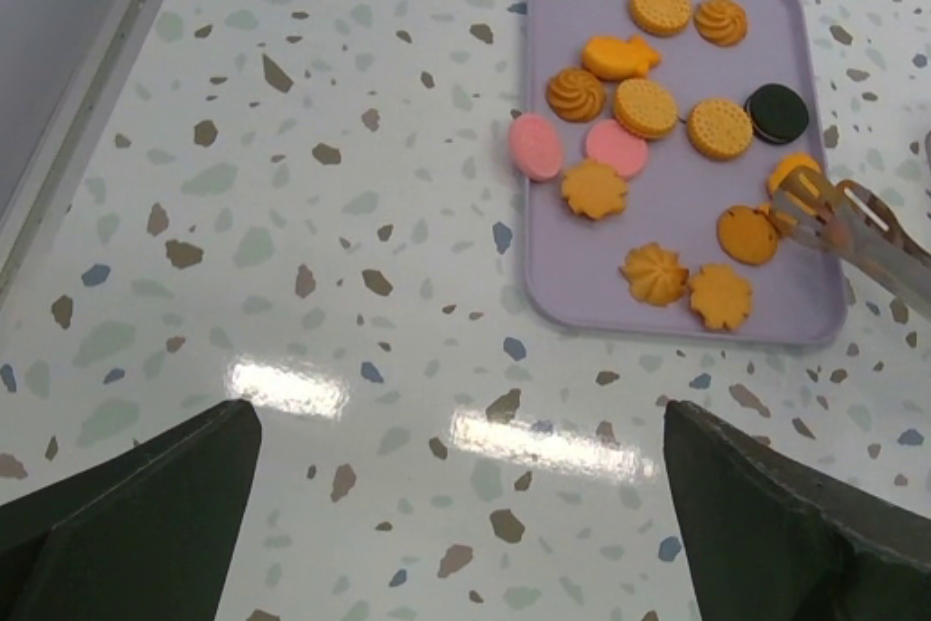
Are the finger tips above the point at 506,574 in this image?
Yes.

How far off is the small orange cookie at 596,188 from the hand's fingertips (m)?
The fingertips are 0.329 m from the small orange cookie at 596,188.

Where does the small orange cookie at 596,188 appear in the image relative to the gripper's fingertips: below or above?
In the image, the small orange cookie at 596,188 is above the gripper's fingertips.

